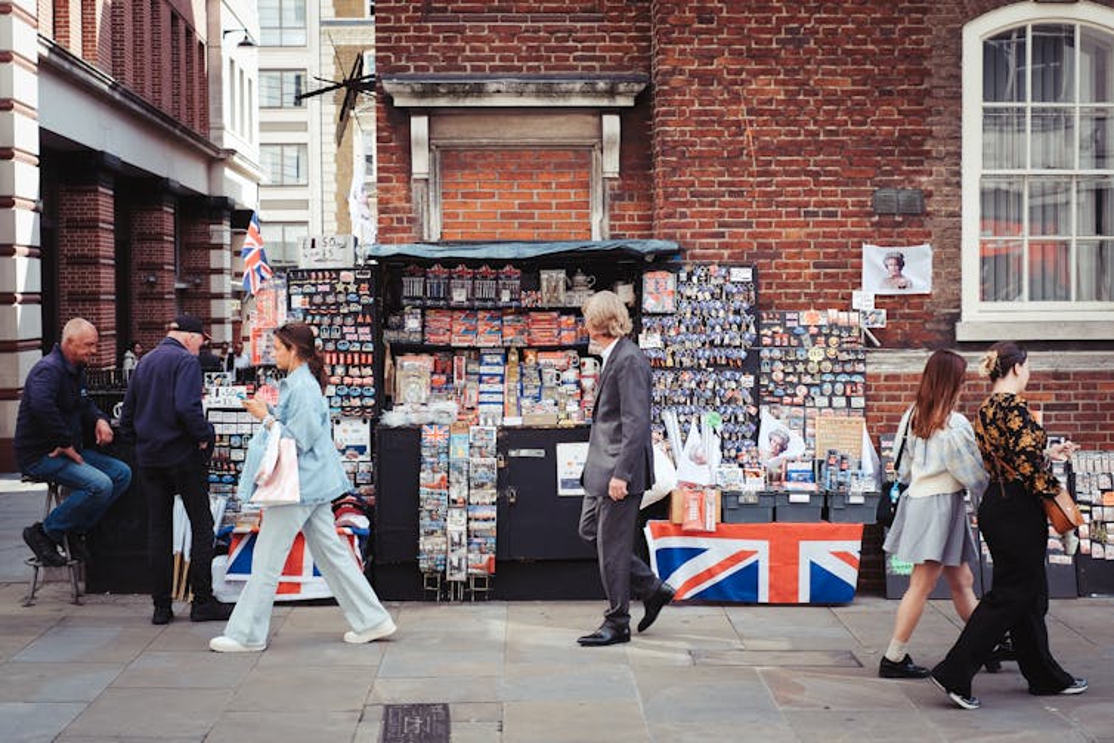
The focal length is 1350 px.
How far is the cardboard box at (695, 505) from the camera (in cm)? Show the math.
Endpoints: (670, 507), (721, 507)
Actual span ≈ 33.9 cm
Span in the image = 721 − 670 = 51 px
Depth = focal length × actual span ÷ span in the image = 1350 × 33.9 ÷ 51 = 897.4 cm
